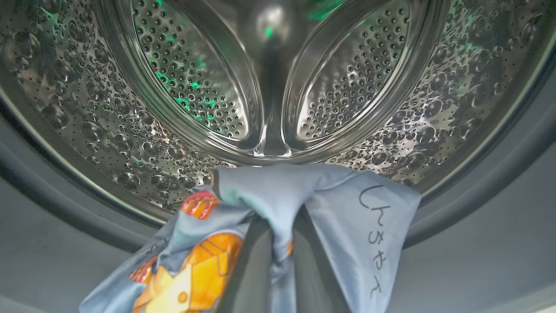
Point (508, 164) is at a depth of 0.155 meters.
